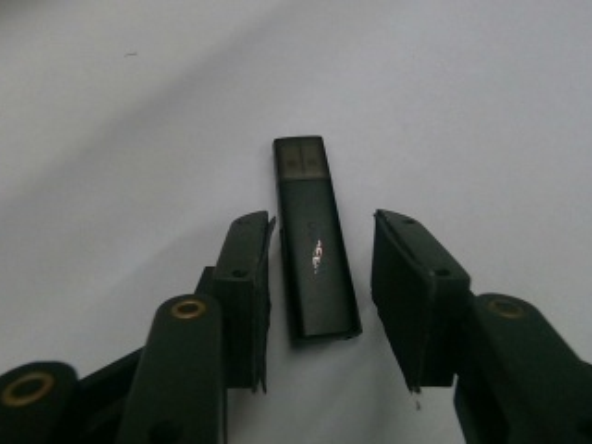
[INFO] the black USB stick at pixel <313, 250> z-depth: 0.110 metres
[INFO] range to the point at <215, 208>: 0.120 metres
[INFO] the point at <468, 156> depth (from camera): 0.136 metres
